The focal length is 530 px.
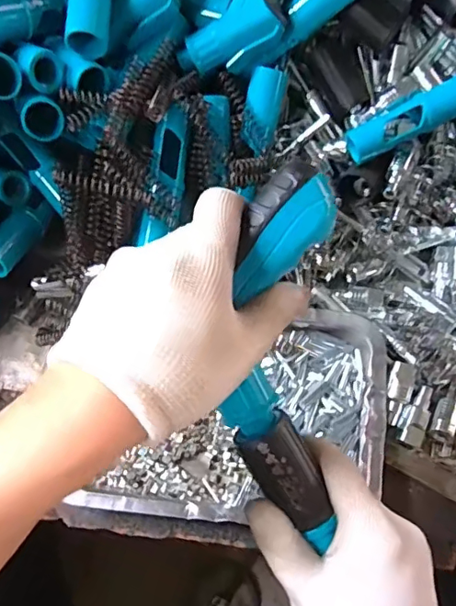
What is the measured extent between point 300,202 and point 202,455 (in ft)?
0.777

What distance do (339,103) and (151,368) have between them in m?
0.353

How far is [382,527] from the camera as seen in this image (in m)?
0.260

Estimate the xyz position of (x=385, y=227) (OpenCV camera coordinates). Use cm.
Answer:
(14.1, -6.7, 47.6)

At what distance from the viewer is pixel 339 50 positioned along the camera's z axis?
520 millimetres

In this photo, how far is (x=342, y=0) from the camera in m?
0.434

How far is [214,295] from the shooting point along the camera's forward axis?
237mm

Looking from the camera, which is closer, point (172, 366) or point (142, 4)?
point (172, 366)

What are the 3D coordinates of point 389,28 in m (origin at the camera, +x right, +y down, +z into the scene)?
(0.133, -0.225, 0.449)

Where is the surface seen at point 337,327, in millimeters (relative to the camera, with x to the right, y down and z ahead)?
(92, 21, 441)

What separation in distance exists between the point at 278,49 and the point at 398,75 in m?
0.113

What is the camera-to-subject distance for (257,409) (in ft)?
0.888

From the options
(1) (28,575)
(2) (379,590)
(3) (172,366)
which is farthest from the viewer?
(1) (28,575)

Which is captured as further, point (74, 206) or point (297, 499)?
point (74, 206)

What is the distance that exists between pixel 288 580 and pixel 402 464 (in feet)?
0.580

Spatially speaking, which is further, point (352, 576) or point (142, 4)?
point (142, 4)

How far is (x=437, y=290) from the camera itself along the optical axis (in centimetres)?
46.4

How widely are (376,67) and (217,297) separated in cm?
36.7

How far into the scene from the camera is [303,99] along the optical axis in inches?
19.83

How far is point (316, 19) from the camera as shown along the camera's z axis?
43.8cm

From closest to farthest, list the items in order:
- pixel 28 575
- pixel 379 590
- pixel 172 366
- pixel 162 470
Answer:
pixel 172 366 < pixel 379 590 < pixel 162 470 < pixel 28 575

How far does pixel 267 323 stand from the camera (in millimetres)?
258
